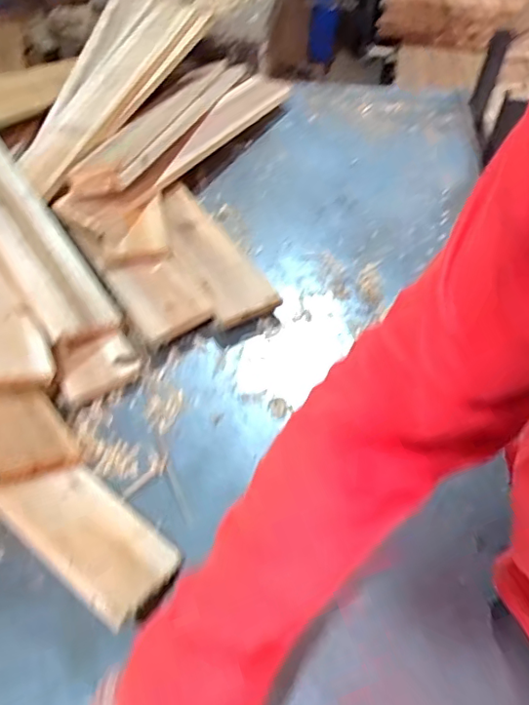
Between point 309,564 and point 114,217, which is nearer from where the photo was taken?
point 309,564

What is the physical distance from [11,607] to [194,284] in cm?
37.1

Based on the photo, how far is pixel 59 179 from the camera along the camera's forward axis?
2.285 feet

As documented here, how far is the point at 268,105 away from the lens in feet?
2.953

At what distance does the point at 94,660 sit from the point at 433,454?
31.9 cm

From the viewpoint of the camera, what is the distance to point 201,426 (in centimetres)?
56.7

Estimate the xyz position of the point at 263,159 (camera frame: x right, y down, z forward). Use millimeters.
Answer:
(-3, -312, 863)

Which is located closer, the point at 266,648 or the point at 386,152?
the point at 266,648

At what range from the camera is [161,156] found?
73.2cm

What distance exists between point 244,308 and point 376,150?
0.428 metres

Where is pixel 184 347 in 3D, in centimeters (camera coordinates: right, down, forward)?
(-9.1, -0.7, 62.9)

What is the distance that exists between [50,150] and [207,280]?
12.14 inches

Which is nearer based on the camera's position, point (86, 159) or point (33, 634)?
point (33, 634)

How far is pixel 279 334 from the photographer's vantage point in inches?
25.37

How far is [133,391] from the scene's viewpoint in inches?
23.40

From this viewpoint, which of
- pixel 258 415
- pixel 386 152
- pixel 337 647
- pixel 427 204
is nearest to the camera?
pixel 337 647

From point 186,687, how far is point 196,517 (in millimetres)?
205

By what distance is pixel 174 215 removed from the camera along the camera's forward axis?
72.7 centimetres

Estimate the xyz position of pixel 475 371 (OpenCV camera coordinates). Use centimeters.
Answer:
(10.3, 0.8, 27.6)

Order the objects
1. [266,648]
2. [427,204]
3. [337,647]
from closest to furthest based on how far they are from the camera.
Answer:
1. [266,648]
2. [337,647]
3. [427,204]

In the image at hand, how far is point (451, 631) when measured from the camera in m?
0.463

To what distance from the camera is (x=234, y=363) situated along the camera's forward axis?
2.023 ft

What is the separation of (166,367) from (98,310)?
0.099 meters
